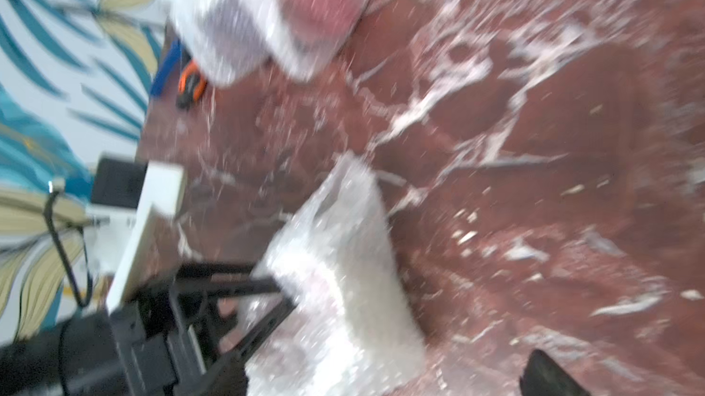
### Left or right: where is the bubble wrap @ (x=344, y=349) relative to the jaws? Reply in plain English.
Left, I think.

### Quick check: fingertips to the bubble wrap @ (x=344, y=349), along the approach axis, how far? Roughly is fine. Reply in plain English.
6cm along the approach axis.

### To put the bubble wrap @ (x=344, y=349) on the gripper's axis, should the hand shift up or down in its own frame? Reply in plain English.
Shift down.

